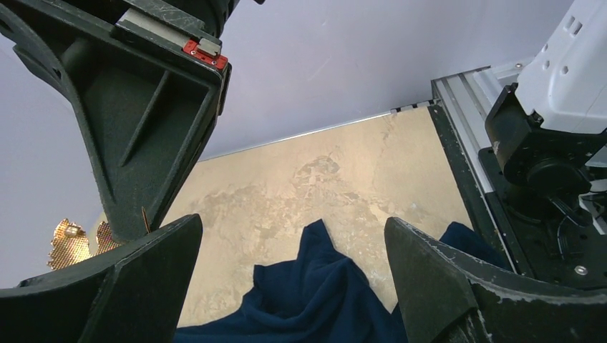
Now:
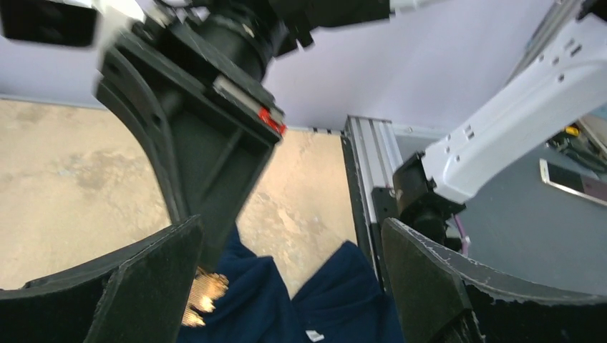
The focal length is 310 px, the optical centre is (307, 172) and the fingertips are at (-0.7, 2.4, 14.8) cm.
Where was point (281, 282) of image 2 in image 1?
[364, 285]
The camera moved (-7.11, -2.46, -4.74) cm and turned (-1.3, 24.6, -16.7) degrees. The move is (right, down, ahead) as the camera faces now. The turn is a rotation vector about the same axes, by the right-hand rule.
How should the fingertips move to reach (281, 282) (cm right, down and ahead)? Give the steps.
In image 1: (364, 285)
Lens distortion: small
Corrected for the turn = (364, 285) rotated by (1.3, -24.6, 16.7) degrees = (195, 273)
Parallax in x = 195 − 281 = -86 px
Pixels from centre = 195 − 307 = -112 px
Depth = (focal length × move right − pixels from centre × move ahead) / parallax = (310 × (-7.11) − (-112) × (-4.74)) / (-86) = (-2204.1 − 530.88) / (-86) = -2734.98 / (-86) = 31.8 cm
Right of the camera = (x − centre x) × depth / focal length = (281 − 307) × 31.8 / 310 = -2.7 cm
Down from the camera = (y − centre y) × depth / focal length = (282 − 172) × 31.8 / 310 = 11.3 cm
Offset = (right, down, depth) − fingertips = (-2.7, 11.3, 31.8) − (-0.7, 2.4, 14.8) = (-2.0, 8.9, 17.0) cm
Would closing now pinch that exact spot? no
